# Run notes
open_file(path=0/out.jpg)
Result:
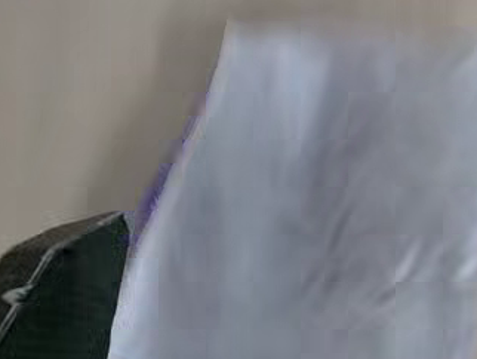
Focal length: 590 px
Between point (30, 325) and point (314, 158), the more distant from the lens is point (314, 158).
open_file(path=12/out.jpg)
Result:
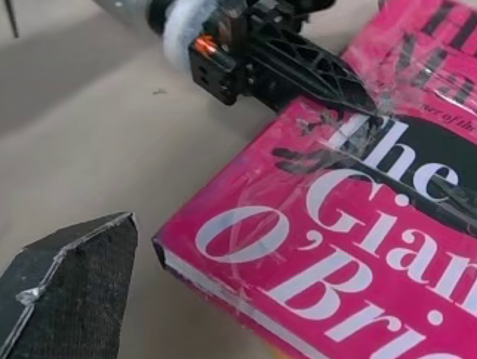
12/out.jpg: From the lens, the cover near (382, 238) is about 10.1 inches away.
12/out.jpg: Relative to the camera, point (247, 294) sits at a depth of 9.7 inches.
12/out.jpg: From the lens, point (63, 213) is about 13.5 inches away.
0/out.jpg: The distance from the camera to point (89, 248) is 3.4 inches.
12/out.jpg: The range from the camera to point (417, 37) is 13.5 inches.
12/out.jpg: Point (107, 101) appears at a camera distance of 15.2 inches.
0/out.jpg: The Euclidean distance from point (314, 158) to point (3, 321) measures 5.1 inches.
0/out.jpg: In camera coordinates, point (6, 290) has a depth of 2.8 inches.
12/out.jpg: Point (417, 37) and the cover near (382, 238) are 5.8 inches apart.
